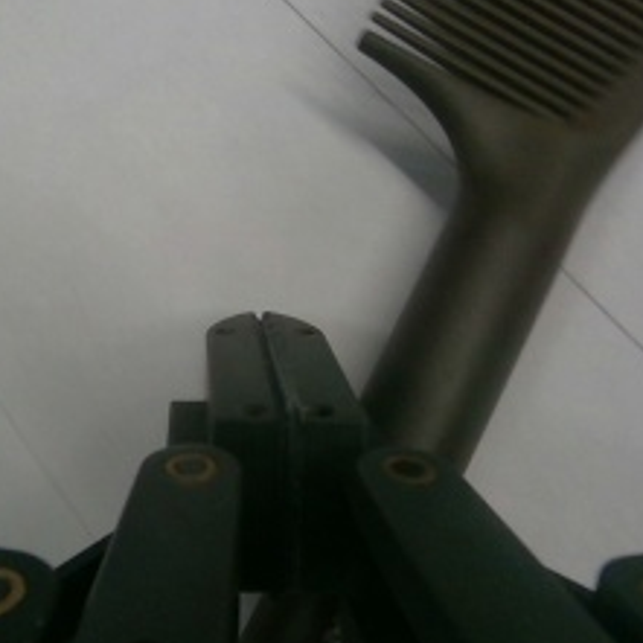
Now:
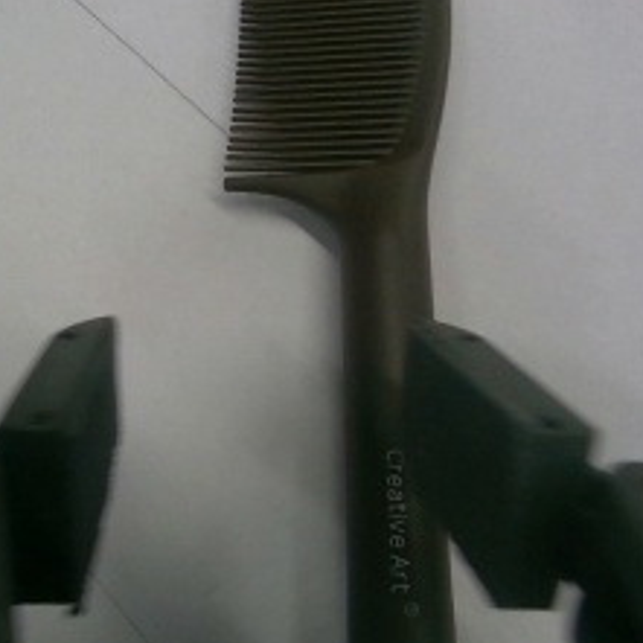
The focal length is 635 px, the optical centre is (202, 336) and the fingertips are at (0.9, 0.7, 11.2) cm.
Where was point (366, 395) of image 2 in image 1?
[621, 579]
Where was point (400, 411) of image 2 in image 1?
out of view
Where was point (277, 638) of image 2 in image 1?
out of view
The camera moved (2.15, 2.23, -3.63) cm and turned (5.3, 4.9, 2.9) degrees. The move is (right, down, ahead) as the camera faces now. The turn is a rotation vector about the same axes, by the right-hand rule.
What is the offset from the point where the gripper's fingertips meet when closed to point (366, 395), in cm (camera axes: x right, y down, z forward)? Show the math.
Match in image 1: (621, 579)
Lens distortion: small
With the camera's turn undone = (621, 579) rotated by (-5.3, -4.9, -2.9) degrees = (574, 614)
Disparity in y = 614 - 395 = 219 px
Pixels from centre = 614 - 336 = 278 px
Depth = (focal length × move down - pixels from centre × move ahead) / disparity = (635 × 2.23 - 278 × (-3.63)) / 219 = (1416.05 - (-1009.14)) / 219 = 2425.19 / 219 = 11.1 cm
Right of the camera = (x - centre x) × depth / focal length = (366 - 202) × 11.1 / 635 = 2.9 cm
Down from the camera = (y - centre y) × depth / focal length = (395 - 336) × 11.1 / 635 = 1.0 cm
From the fingertips = (right, down, depth) - fingertips = (2.9, 1.0, 11.1) - (0.9, 0.7, 11.2) = (2.0, 0.3, -0.1) cm
Between the fingers? yes
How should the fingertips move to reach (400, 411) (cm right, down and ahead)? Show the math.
Match in image 1: out of view, so can't triangulate
Depth ≈ 11.0 cm
Right of the camera = (x - centre x) × depth / focal length = (400 - 202) × 11.0 / 635 = 3.4 cm
Down from the camera = (y - centre y) × depth / focal length = (411 - 336) × 11.0 / 635 = 1.3 cm
From the fingertips = (right, down, depth) - fingertips = (3.4, 1.3, 11.0) - (0.9, 0.7, 11.2) = (2.5, 0.6, -0.2) cm
Between the fingers? maybe
